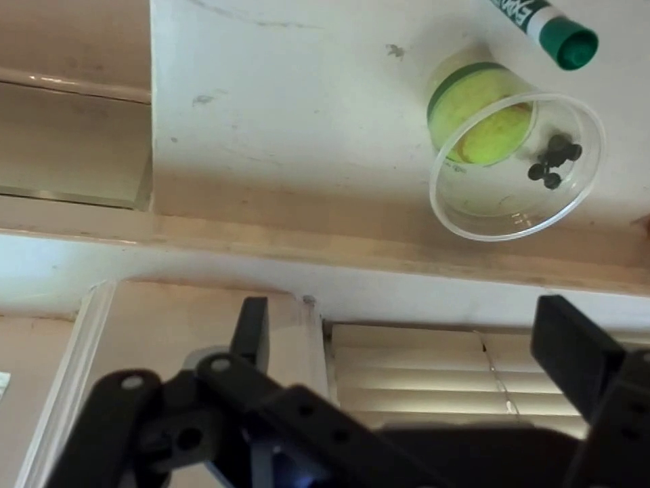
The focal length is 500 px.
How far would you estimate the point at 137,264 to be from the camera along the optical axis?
348 millimetres

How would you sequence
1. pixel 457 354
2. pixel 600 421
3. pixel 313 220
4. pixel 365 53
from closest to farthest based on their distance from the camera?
pixel 600 421 → pixel 365 53 → pixel 457 354 → pixel 313 220

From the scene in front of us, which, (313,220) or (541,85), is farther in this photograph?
(313,220)

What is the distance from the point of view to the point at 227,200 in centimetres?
40.9

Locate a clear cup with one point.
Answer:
(511, 203)

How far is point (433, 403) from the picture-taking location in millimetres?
363

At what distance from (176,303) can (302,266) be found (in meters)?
0.094

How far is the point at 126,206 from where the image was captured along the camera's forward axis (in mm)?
414

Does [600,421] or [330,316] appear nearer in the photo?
[600,421]

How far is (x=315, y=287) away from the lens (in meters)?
0.376

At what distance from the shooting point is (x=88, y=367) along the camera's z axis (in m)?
0.301

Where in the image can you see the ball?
[462,108]

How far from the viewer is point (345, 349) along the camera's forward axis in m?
0.391

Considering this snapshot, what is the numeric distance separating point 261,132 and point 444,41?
0.142 meters

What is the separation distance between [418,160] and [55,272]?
28.2cm

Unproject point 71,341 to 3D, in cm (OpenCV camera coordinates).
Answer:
(-16.8, 6.4, 32.3)

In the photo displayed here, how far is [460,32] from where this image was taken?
329 millimetres

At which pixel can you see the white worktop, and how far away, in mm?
(294, 95), 352 mm

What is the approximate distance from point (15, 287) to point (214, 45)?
223mm

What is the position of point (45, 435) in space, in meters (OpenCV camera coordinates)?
(-0.158, 0.108, 0.274)
